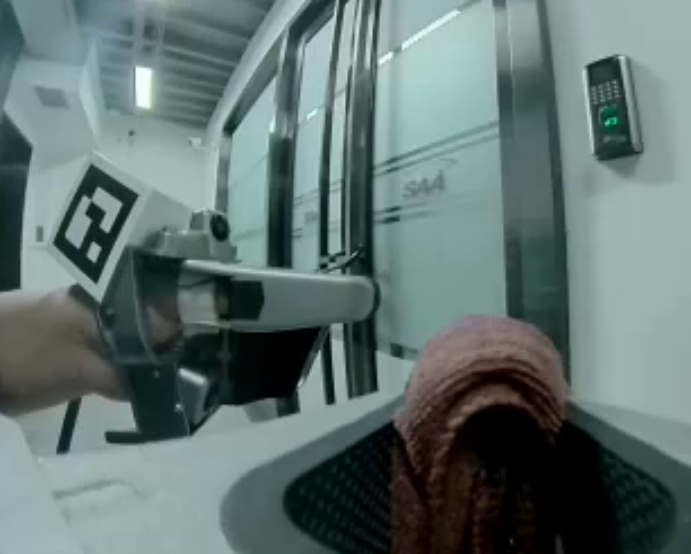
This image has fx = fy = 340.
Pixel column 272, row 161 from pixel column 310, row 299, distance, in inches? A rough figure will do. Straight line: 78 inches.
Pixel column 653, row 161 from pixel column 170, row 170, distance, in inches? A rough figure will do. Straight line: 209 inches.
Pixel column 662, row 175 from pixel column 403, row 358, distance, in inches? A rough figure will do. Straight line: 36 inches.
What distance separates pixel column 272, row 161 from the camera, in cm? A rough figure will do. About 200 centimeters.
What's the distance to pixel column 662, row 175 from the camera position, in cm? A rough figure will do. Around 36 centimeters.
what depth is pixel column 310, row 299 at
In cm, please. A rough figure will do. Around 18 centimeters.
